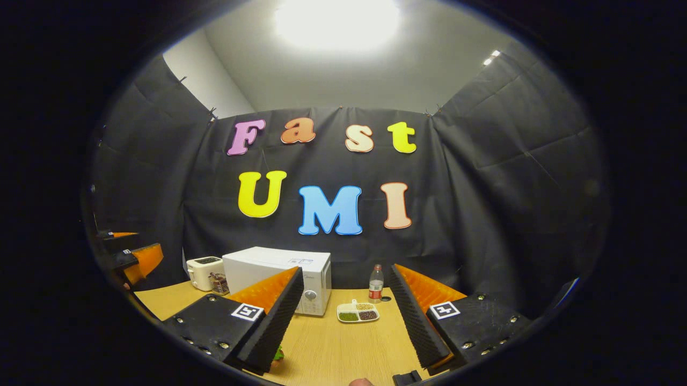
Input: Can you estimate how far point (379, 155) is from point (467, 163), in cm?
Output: 55.8 cm
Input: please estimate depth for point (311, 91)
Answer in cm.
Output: 220.4 cm
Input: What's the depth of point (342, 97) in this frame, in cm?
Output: 236.0 cm
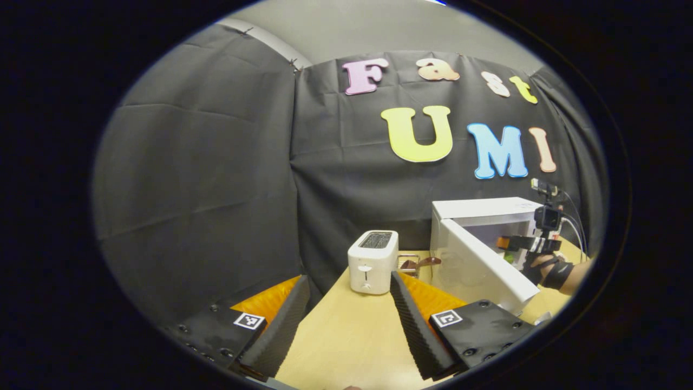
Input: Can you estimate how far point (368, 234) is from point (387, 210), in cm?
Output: 21.5 cm
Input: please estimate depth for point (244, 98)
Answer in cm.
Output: 55.5 cm
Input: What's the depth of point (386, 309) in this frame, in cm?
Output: 38.8 cm
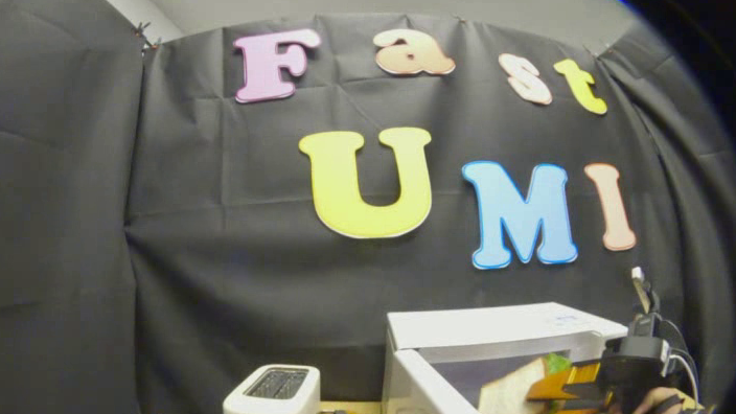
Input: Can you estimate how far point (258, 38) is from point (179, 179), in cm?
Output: 67.5 cm
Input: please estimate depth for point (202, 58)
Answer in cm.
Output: 98.0 cm
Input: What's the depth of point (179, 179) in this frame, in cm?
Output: 80.7 cm
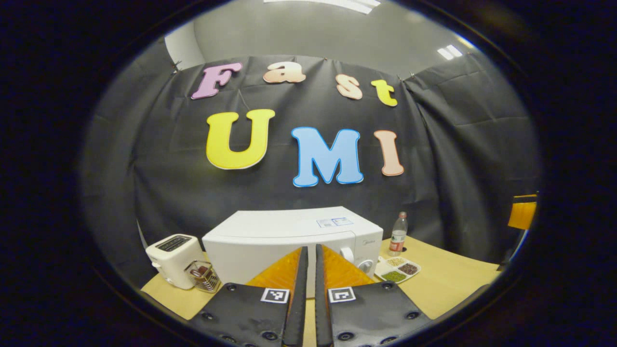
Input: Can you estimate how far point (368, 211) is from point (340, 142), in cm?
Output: 43.6 cm
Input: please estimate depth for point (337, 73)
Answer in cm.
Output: 82.0 cm
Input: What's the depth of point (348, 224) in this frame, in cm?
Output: 38.2 cm
